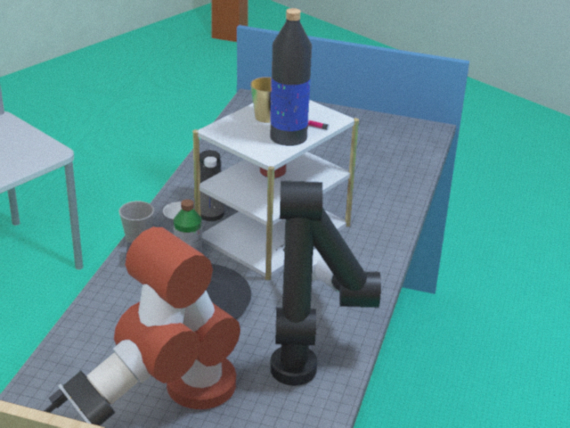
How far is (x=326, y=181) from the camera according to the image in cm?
244.8

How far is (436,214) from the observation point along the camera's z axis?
323.9 centimetres

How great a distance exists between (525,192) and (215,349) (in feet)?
7.671

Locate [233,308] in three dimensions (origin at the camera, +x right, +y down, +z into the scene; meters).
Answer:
(-0.117, 0.216, 2.263)

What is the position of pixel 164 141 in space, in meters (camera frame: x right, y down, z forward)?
(-0.513, -0.308, 4.226)

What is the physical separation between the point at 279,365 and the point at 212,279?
14.29 inches

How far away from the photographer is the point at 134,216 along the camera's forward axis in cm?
249.4

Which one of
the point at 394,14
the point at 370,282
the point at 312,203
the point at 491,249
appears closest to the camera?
the point at 312,203

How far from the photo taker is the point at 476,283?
3.471 m

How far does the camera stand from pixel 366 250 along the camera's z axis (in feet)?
8.167

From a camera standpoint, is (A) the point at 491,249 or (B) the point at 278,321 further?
(A) the point at 491,249

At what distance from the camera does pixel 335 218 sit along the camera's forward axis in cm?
257.9

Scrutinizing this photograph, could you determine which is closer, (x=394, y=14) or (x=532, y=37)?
(x=532, y=37)

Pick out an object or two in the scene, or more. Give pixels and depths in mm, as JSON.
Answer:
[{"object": "cup", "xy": [135, 218], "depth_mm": 2499}]

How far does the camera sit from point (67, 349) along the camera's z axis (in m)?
2.148

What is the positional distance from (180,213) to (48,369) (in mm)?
492

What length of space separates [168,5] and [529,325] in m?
2.875

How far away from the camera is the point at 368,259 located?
96.77 inches
